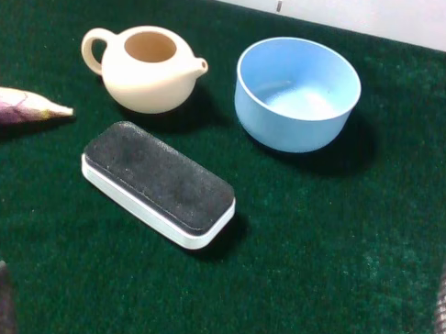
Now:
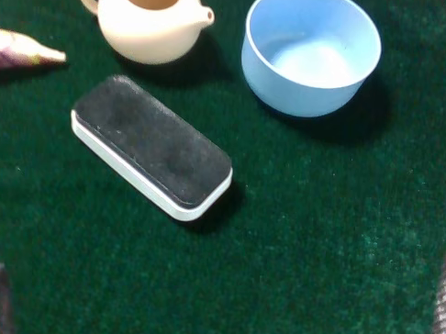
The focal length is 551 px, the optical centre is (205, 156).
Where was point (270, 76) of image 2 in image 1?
[262, 114]
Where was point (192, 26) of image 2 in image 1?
[188, 74]
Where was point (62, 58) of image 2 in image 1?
[70, 112]
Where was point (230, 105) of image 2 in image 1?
[228, 147]
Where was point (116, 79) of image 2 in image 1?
[121, 124]
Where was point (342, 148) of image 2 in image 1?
[336, 178]
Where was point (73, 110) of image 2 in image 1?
[84, 153]
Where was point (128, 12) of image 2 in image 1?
[129, 65]
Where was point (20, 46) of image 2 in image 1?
[32, 102]
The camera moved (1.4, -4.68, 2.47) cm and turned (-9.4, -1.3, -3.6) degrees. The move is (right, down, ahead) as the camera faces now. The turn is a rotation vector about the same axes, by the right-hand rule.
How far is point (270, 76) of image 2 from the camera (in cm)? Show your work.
Match in image 1: (262, 114)
Lens distortion: small
With the camera's turn undone = (262, 114) rotated by (9.4, 1.3, 3.6) degrees = (282, 25)
Shift in y = 25 − 76 = -51 px
Pixels from centre = 25 − 156 = -131 px
Depth = (focal length × move down − pixels from centre × move ahead) / shift = (551 × (-4.68) − (-131) × 2.47) / (-51) = (-2578.68 − (-323.57)) / (-51) = -2255.11 / (-51) = 44.2 cm
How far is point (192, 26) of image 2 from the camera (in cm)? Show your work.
Match in image 1: (188, 74)
Lens distortion: small
With the camera's turn undone = (188, 74) rotated by (9.4, 1.3, 3.6) degrees = (208, -22)
Shift in y = -22 − 26 = -48 px
Pixels from centre = -22 − 156 = -178 px
Depth = (focal length × move down − pixels from centre × move ahead) / shift = (551 × (-4.68) − (-178) × 2.47) / (-48) = (-2578.68 − (-439.66)) / (-48) = -2139.02 / (-48) = 44.6 cm
